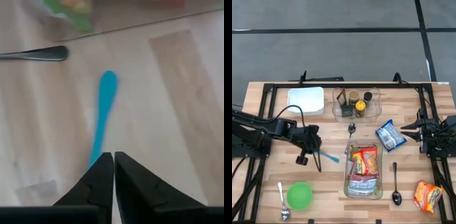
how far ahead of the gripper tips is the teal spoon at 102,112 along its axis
roughly 11.7 cm
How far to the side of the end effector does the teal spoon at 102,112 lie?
left 0.3 cm
